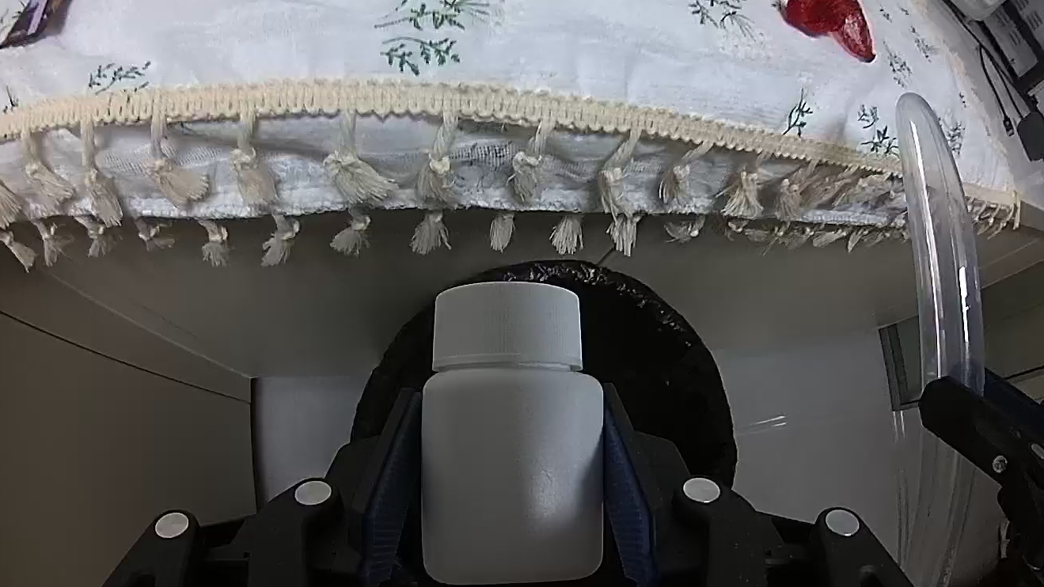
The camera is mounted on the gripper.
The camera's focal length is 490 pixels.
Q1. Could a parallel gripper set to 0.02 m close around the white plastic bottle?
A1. no

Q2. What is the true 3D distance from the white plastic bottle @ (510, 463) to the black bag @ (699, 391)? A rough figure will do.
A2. A string stretched from the white plastic bottle to the black bag would measure 0.31 m.

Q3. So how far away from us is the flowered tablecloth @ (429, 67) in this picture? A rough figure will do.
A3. The flowered tablecloth lies at roughly 0.13 m from the camera.

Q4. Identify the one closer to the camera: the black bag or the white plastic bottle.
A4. Comparing the black bag and the white plastic bottle, the smaller distance from the camera belongs to the white plastic bottle.

